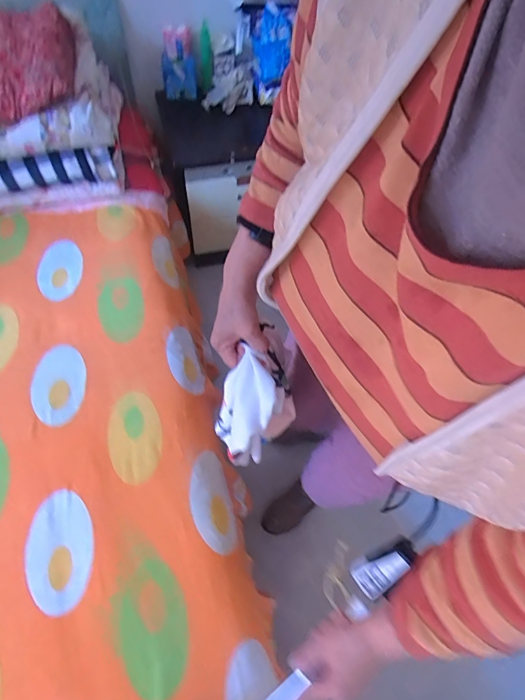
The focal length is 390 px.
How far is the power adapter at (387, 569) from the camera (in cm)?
41.9
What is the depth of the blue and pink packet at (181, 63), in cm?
139.9
